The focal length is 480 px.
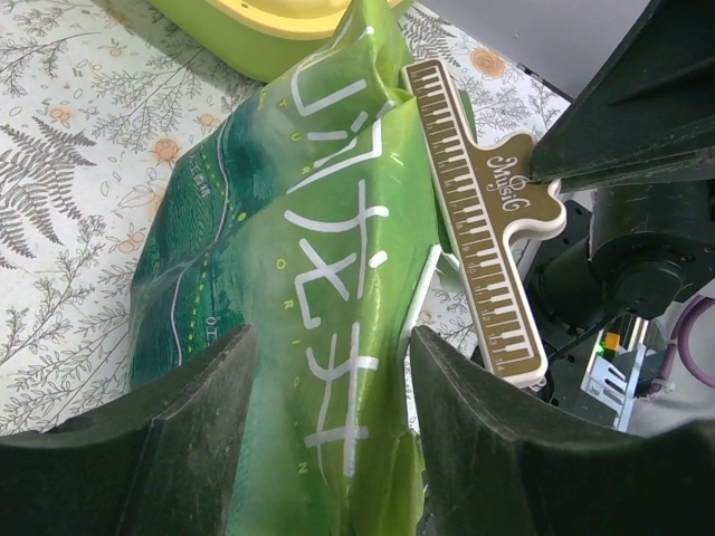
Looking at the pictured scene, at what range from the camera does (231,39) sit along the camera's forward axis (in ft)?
1.22

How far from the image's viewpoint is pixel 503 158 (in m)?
0.19

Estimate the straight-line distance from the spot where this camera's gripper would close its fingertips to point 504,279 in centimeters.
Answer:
6.7

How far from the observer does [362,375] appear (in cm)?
13.8

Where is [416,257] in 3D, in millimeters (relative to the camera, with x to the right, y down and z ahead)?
(20, -4, 163)

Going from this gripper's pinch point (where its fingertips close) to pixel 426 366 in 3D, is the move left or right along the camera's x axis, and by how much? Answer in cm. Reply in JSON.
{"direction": "right", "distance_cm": 2.5}

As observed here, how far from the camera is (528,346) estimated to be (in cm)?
16.4

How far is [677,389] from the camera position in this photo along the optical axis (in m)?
0.40

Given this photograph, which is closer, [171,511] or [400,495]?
[171,511]

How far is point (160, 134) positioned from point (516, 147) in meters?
0.28

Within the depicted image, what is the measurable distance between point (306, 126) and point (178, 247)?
0.09m

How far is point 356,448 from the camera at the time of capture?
133 mm

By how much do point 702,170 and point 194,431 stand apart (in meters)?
0.20

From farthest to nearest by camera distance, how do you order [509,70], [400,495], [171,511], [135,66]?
[509,70] > [135,66] > [400,495] > [171,511]

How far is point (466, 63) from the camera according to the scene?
512 millimetres

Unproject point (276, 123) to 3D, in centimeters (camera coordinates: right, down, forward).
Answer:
(-3.5, -6.2, 20.5)

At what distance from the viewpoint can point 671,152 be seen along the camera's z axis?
0.17 m

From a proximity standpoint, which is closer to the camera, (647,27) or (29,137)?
(647,27)

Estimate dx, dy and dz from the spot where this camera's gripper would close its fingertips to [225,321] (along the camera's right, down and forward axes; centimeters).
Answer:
(-4.4, 0.0, 3.6)

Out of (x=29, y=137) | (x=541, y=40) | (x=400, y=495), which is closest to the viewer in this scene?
(x=400, y=495)

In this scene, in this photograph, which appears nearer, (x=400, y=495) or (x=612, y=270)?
(x=400, y=495)

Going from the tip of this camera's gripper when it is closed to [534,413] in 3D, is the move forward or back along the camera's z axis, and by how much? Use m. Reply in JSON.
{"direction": "back", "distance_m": 0.068}

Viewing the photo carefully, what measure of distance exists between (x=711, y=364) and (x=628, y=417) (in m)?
0.11

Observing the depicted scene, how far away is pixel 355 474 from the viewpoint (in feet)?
0.43

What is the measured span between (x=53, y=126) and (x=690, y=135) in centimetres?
38.7

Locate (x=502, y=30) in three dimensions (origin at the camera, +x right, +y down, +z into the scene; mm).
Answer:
(169, -278, 569)

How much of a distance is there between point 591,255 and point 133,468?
0.998 ft
